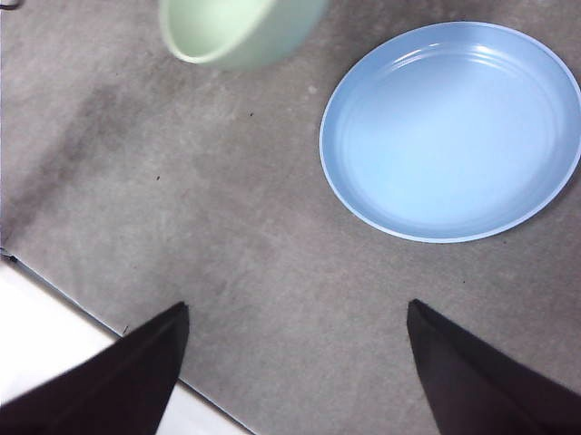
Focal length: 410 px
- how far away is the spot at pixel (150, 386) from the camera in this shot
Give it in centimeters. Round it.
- Maybe 10 centimeters.
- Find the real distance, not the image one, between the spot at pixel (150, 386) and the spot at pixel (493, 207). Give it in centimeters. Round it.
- I'd say 29 centimeters.
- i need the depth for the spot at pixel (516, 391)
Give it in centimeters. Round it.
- It's roughly 7 centimeters from the lens.
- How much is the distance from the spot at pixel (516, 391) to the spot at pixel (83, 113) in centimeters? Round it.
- 56 centimeters or so.
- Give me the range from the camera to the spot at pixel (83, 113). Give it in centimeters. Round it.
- Close to 52 centimeters.
